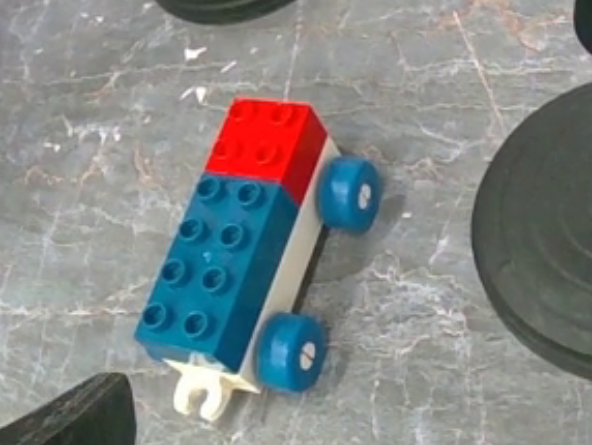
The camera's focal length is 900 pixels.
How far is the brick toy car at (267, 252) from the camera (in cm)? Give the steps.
Real size ≈ 11.1 cm
Opposite edges: (201, 417), (321, 123)
Apparent size = √((321 − 201)² + (417 − 123)²) = 318 px
Depth = focal length × real size ÷ apparent size = 900 × 11.1 ÷ 318 = 31.4 cm
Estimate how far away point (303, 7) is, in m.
0.40
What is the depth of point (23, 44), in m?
0.44
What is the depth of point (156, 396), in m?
0.33
